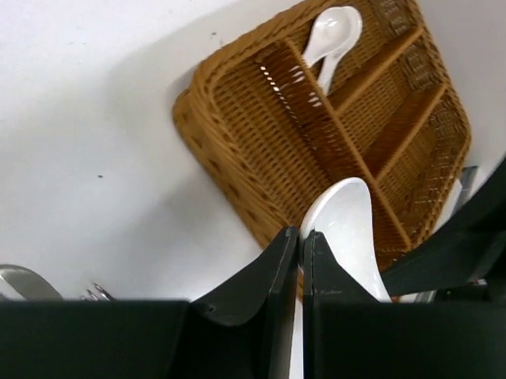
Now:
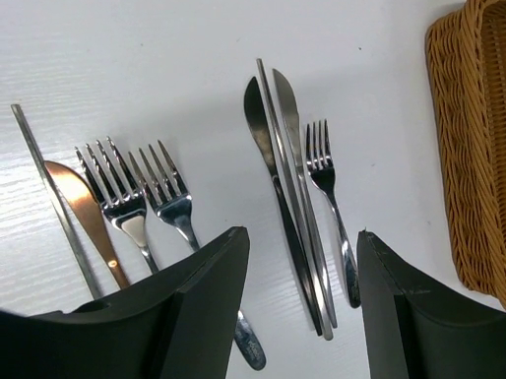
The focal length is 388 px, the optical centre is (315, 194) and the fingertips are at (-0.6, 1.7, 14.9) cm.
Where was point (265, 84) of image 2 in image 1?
out of view
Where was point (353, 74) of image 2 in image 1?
[106, 207]
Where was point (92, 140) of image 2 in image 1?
out of view
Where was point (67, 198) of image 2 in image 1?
out of view
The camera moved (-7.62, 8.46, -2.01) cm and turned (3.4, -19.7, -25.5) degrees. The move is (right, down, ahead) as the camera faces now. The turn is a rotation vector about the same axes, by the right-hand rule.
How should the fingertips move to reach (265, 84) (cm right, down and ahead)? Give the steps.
In image 1: out of view, so can't triangulate
Depth by eye ≈ 29.0 cm
Right of the camera = (x - centre x) × depth / focal length = (265 - 315) × 29.0 / 388 = -3.7 cm
Down from the camera = (y - centre y) × depth / focal length = (84 - 194) × 29.0 / 388 = -8.2 cm
From the fingertips = (right, down, depth) - fingertips = (-3.7, -8.2, 29.0) - (-0.6, 1.7, 14.9) = (-3.1, -9.9, 14.1) cm
Would the fingertips close on that exact spot? no
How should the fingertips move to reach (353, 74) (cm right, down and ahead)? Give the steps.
In image 1: (106, 207)
Lens distortion: small
Corrected for the turn = (106, 207) rotated by (-3.4, 19.7, 25.5) degrees = (261, 173)
Parallax in y = 173 - 74 = 99 px
Pixels from centre = 173 - 194 = -21 px
Depth = (focal length × move down - pixels from centre × move ahead) / parallax = (388 × 8.46 - (-21) × (-2.01)) / 99 = (3282.48 - 42.21) / 99 = 3240.27 / 99 = 32.7 cm
Right of the camera = (x - centre x) × depth / focal length = (353 - 315) × 32.7 / 388 = 3.2 cm
Down from the camera = (y - centre y) × depth / focal length = (74 - 194) × 32.7 / 388 = -10.1 cm
From the fingertips = (right, down, depth) - fingertips = (3.2, -10.1, 32.7) - (-0.6, 1.7, 14.9) = (3.8, -11.8, 17.8) cm
Would the fingertips close on that exact spot? no
